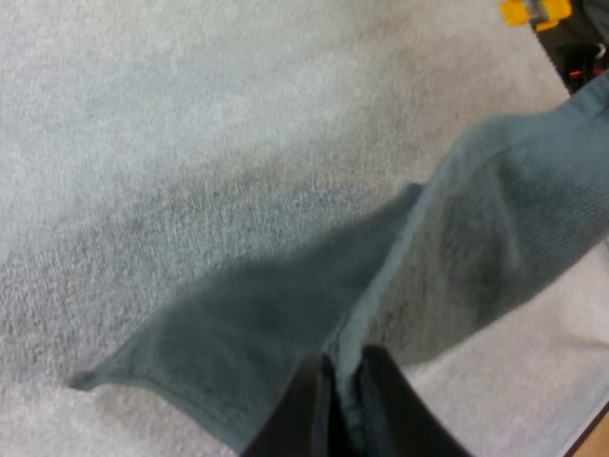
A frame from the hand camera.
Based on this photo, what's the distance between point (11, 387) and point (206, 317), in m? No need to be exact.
0.11 metres
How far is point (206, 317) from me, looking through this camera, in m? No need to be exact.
0.36 metres
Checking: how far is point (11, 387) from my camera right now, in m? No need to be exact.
0.32 metres
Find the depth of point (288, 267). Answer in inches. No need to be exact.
16 inches
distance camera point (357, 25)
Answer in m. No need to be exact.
0.52 metres
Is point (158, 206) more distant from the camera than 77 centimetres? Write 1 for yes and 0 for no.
0
